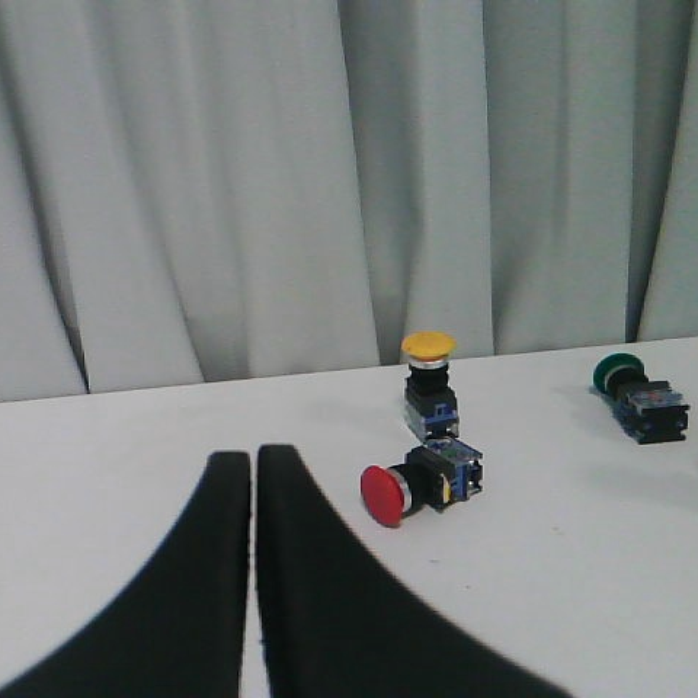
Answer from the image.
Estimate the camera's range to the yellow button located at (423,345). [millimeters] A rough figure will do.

Around 524 millimeters

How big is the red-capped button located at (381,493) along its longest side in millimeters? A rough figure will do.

Around 39 millimeters

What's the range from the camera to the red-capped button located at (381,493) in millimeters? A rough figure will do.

Around 447 millimeters

